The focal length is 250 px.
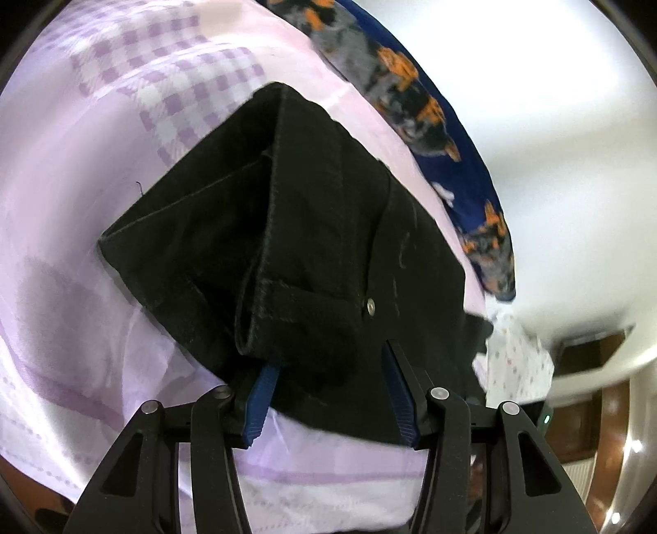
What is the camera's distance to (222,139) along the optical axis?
0.12 meters

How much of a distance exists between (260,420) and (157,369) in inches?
2.06

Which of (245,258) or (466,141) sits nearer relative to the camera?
(245,258)

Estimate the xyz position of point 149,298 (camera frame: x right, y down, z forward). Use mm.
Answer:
(-74, 9, 85)

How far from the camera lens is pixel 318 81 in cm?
23.3

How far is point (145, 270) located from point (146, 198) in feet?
0.11

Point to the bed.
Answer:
[83,288]

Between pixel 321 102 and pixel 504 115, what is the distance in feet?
1.48

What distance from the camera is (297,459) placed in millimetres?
122

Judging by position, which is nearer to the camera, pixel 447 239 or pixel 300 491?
pixel 300 491

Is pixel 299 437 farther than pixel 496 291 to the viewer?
No

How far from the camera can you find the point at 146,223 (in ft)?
0.28

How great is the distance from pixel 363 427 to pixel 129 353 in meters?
0.17

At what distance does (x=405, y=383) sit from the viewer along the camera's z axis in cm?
8.5

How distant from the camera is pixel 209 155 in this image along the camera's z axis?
0.12m

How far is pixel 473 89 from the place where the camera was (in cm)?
35.4

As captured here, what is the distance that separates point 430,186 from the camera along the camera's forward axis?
1.484 ft

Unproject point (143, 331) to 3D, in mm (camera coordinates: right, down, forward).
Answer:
(-80, 23, 86)
